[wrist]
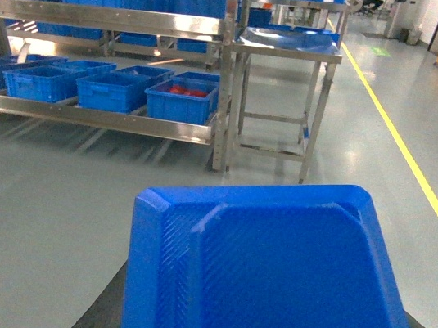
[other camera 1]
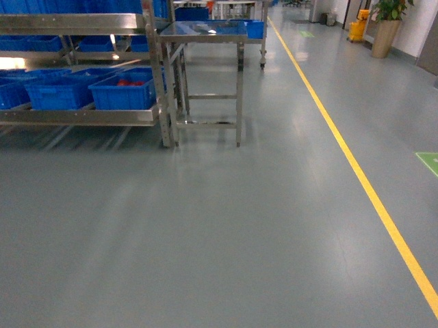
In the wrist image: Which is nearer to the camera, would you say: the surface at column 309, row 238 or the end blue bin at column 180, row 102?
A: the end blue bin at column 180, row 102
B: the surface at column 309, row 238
B
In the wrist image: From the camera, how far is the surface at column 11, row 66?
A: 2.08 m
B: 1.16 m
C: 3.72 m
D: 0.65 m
A
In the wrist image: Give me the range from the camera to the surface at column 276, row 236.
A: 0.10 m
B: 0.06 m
B
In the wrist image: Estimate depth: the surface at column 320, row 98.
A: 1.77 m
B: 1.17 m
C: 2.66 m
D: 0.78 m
A
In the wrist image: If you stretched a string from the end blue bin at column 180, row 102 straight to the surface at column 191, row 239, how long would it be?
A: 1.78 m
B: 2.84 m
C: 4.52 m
A
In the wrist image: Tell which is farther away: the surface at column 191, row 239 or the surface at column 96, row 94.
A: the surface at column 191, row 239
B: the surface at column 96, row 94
B
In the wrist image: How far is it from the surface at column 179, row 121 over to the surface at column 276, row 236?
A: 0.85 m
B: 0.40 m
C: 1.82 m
C
